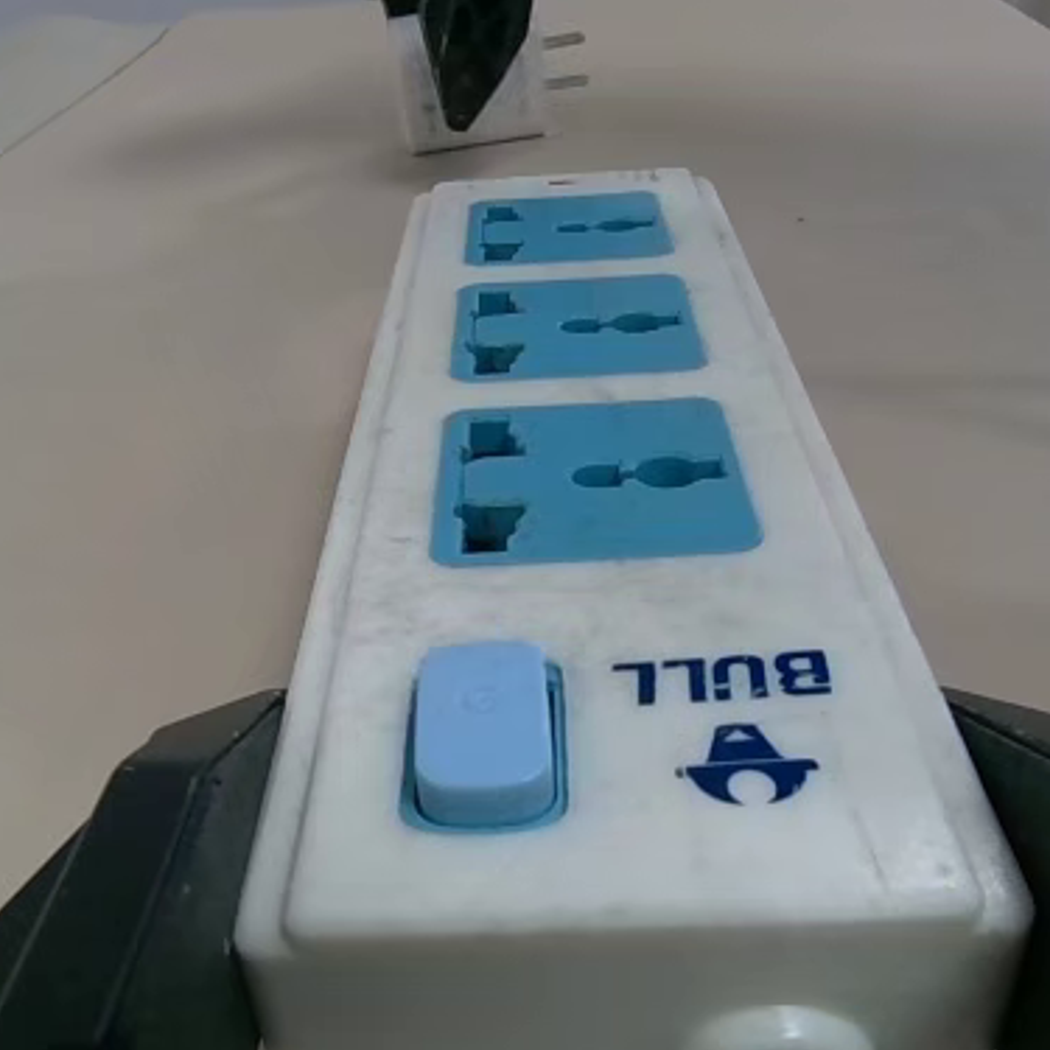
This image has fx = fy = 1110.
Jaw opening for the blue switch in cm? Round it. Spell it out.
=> One centimetre
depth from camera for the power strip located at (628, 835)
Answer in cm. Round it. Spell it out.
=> Eight centimetres
